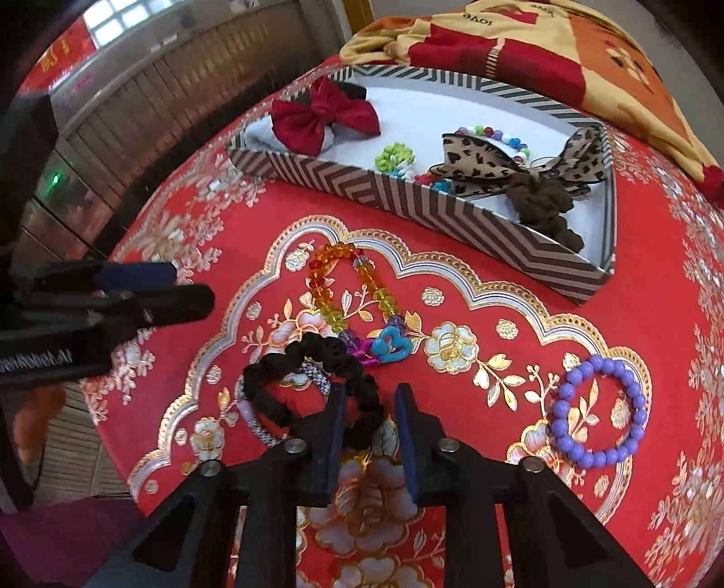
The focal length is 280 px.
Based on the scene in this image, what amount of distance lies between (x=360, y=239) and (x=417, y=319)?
66mm

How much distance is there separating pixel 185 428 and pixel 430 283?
18.3 centimetres

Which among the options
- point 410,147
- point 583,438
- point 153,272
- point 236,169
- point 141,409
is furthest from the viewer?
point 236,169

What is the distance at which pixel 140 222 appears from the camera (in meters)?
0.276

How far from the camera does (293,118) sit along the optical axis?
180 millimetres

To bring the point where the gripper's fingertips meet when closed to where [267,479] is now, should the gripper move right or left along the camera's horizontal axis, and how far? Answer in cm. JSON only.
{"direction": "left", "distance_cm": 2.7}

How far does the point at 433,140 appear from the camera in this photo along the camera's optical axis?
206mm

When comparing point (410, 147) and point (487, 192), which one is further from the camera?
point (410, 147)

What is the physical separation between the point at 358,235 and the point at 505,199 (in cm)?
10.8

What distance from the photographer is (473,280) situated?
0.492ft

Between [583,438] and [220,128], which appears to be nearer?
[583,438]

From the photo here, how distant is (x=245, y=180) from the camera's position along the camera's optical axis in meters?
0.238

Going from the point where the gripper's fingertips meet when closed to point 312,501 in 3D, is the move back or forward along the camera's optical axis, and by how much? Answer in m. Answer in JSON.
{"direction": "back", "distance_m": 0.064}

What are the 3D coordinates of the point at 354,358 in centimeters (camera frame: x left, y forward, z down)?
(0.5, 13.5, 1.8)

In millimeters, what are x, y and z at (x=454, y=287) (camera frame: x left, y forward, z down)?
(-51, 151, -19)

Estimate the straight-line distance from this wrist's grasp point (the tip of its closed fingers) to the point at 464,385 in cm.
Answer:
4.9

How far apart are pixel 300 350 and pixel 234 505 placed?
8.6 cm

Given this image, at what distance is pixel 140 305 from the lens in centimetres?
8.4

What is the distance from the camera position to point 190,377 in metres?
0.162

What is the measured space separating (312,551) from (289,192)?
25.5cm

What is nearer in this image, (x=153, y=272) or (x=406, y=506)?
(x=406, y=506)

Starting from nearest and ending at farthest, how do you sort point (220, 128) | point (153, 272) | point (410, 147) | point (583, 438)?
point (583, 438)
point (153, 272)
point (410, 147)
point (220, 128)

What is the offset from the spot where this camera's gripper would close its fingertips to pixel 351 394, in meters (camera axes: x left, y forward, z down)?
(0.007, 0.001, -0.001)

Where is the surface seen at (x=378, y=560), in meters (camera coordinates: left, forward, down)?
(-0.007, 0.102, 0.120)

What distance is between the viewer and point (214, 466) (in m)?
0.064

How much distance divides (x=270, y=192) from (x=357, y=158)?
0.268 ft

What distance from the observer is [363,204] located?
18.8 cm
